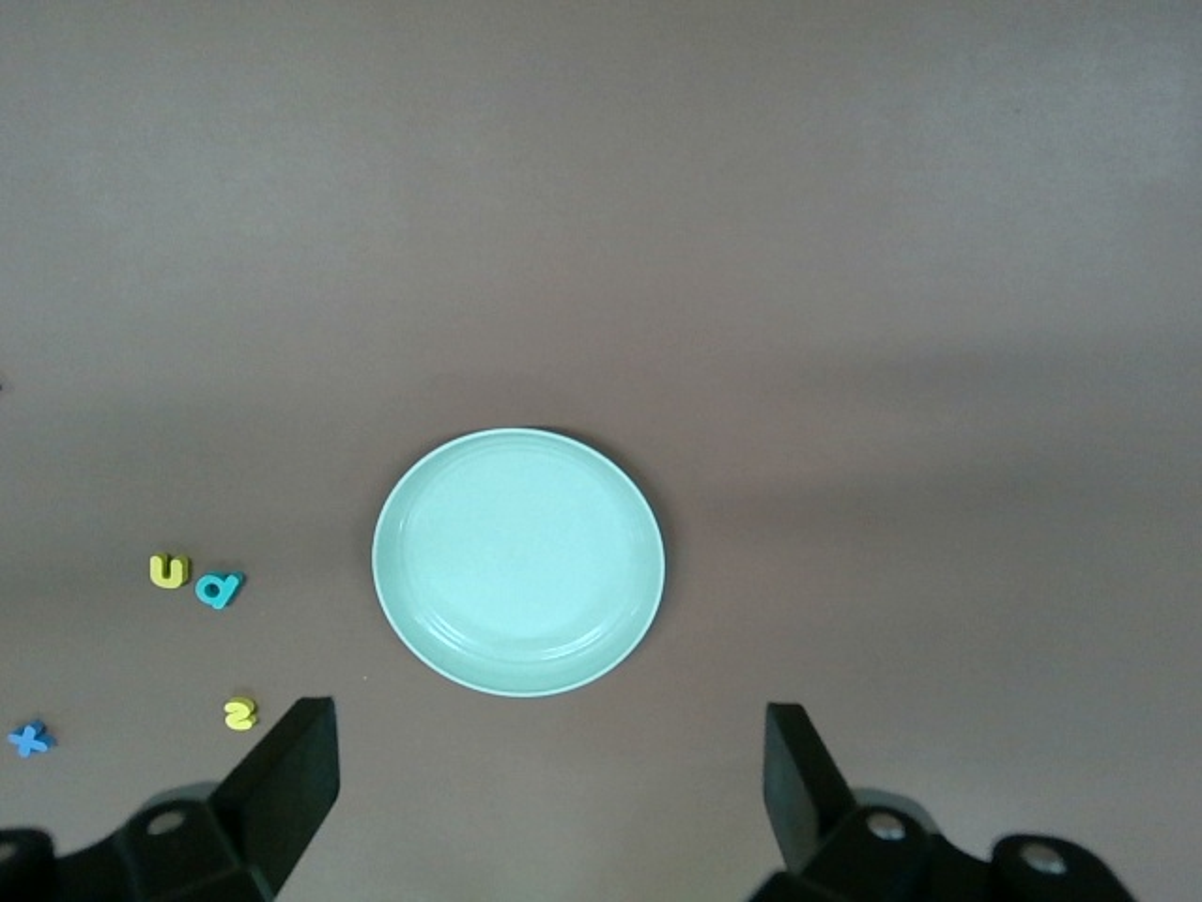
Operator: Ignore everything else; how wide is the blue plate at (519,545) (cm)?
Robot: Maybe 19.8 centimetres.
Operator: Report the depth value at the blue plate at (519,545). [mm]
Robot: 511 millimetres from the camera.
